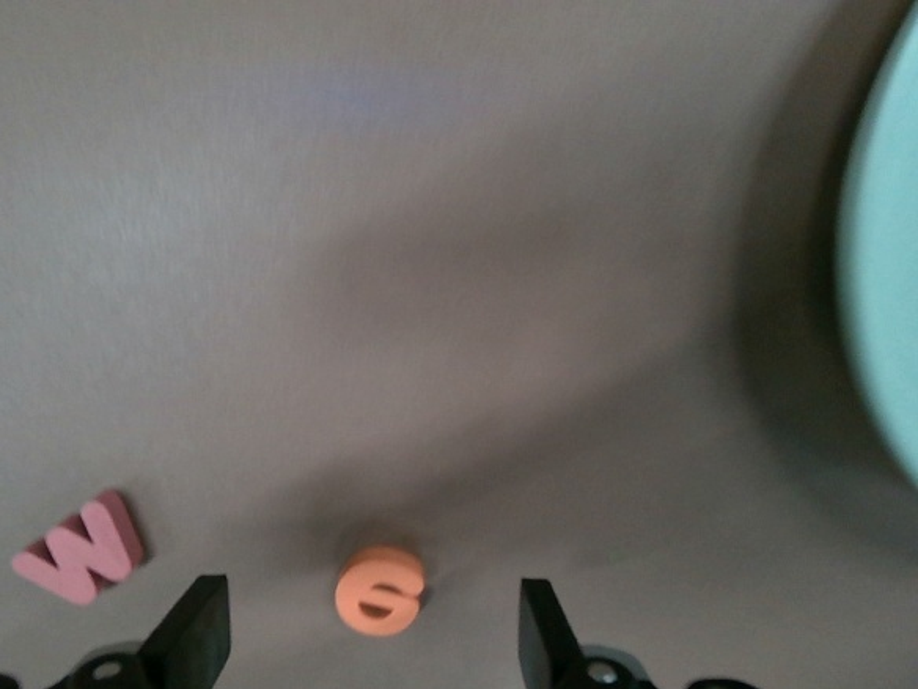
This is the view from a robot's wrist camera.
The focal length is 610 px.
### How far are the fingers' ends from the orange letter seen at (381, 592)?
~0.018 meters

